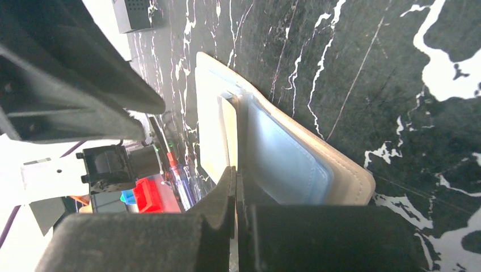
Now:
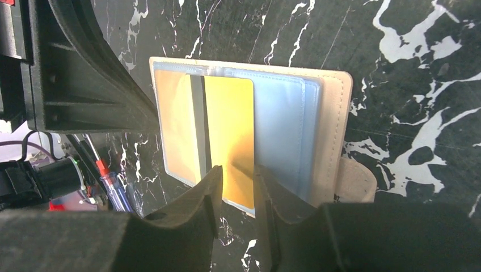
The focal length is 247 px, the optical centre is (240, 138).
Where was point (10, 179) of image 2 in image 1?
[107, 160]
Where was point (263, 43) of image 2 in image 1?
[287, 60]
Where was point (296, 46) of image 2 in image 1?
[320, 67]
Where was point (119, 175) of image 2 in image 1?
[184, 168]
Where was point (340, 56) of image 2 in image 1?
[370, 85]
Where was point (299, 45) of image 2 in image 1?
[324, 65]
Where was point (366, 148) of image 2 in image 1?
[401, 207]
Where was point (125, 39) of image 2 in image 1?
[182, 47]
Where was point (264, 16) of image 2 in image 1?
[287, 28]
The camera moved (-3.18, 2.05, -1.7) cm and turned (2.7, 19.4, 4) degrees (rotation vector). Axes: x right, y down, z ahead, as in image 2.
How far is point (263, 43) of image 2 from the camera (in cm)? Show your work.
Match in image 1: (287, 60)
Lens distortion: small
Corrected for the turn = (287, 60) rotated by (-2.7, -19.4, -4) degrees = (197, 73)
Disparity in x = 197 - 263 = -66 px
Pixels from centre = 197 - 240 = -43 px
Depth = (focal length · move right - pixels from centre · move ahead) / disparity = (247 · (-3.18) - (-43) · (-1.7)) / (-66) = (-785.46 - 73.1) / (-66) = -858.56 / (-66) = 13.0 cm
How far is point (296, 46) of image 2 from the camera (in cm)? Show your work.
Match in image 1: (320, 67)
Lens distortion: small
Corrected for the turn = (320, 67) rotated by (-2.7, -19.4, -4) degrees = (229, 80)
Disparity in x = 229 - 296 = -67 px
Pixels from centre = 229 - 240 = -11 px
Depth = (focal length · move right - pixels from centre · move ahead) / disparity = (247 · (-3.18) - (-11) · (-1.7)) / (-67) = (-785.46 - 18.7) / (-67) = -804.16 / (-67) = 12.0 cm
